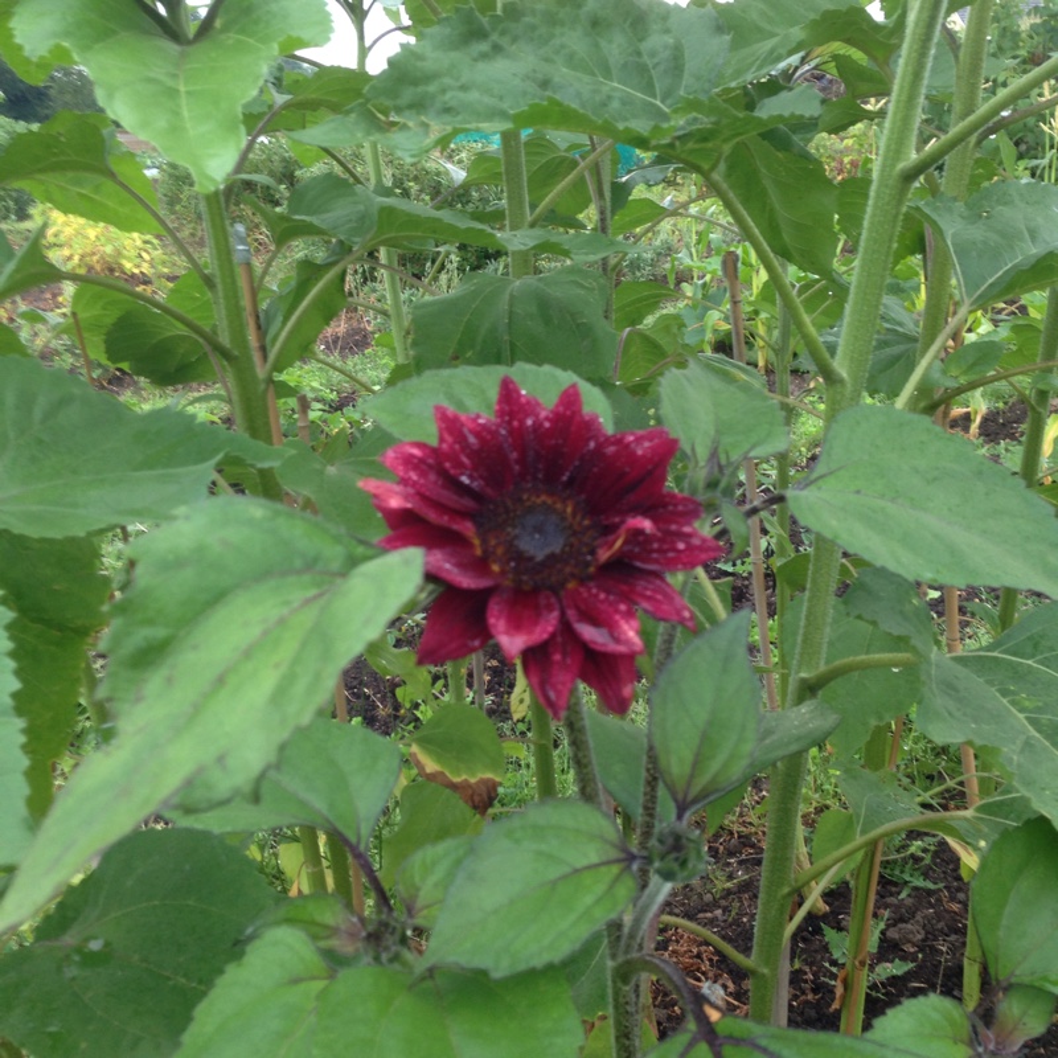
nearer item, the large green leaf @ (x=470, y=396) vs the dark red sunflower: The dark red sunflower
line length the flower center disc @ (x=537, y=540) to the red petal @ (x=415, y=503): 50 millimeters
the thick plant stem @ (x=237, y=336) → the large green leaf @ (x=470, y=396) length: 294 millimeters
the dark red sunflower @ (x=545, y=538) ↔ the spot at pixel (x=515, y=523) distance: 16 millimeters
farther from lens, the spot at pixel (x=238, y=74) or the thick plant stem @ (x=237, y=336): The thick plant stem @ (x=237, y=336)
